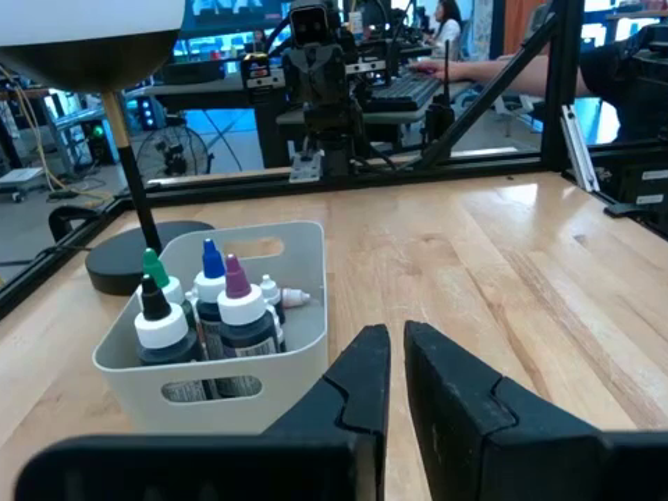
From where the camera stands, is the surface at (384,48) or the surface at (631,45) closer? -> surface at (384,48)
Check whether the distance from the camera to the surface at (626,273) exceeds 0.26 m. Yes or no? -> yes
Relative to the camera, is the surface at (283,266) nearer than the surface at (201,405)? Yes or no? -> no
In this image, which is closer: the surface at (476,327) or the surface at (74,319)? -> surface at (476,327)
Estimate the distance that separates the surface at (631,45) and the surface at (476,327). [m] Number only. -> 0.760
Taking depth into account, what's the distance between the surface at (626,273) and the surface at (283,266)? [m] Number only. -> 0.341
